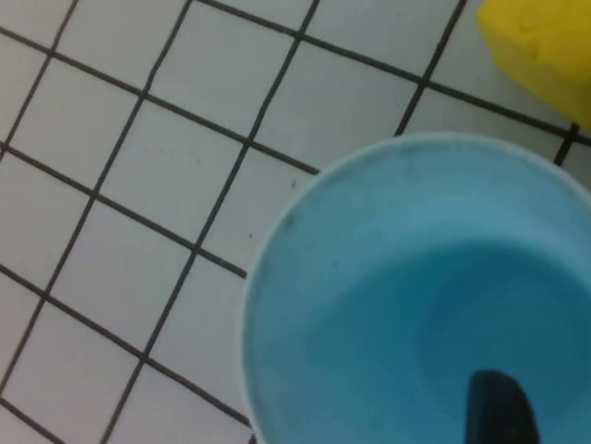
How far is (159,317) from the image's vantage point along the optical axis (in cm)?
26.9

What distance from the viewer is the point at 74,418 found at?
27.4 cm

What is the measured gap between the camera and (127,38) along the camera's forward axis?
295 mm

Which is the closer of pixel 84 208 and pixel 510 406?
pixel 510 406

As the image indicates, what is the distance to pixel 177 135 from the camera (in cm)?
27.9

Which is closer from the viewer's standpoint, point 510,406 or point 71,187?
point 510,406

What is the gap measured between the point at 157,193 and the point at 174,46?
2.12 inches

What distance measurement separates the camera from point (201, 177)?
0.272 meters

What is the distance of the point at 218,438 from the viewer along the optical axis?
253mm

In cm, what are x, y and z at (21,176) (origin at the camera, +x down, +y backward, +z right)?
(-1.7, -30.2, -10.2)

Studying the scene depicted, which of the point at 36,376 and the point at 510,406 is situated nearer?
the point at 510,406

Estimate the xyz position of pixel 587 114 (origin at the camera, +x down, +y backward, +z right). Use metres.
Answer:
(-0.029, -0.211, 0.079)

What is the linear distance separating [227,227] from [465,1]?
0.347ft

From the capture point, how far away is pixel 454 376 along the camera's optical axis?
0.216 m

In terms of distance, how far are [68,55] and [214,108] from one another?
2.69 inches

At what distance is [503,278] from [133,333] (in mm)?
127

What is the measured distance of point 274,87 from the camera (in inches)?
10.54
